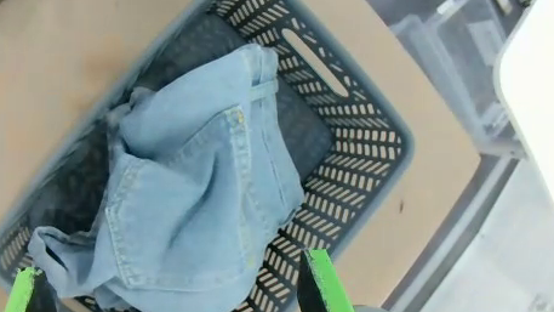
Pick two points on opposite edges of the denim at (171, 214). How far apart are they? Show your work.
Real span ≈ 26.0 cm
Edges: (112, 307), (275, 52)
Apparent span = √((275 - 112)² + (307 - 52)²) = 303 px
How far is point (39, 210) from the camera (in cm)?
37.8
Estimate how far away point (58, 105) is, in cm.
38.0
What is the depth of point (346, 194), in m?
0.392
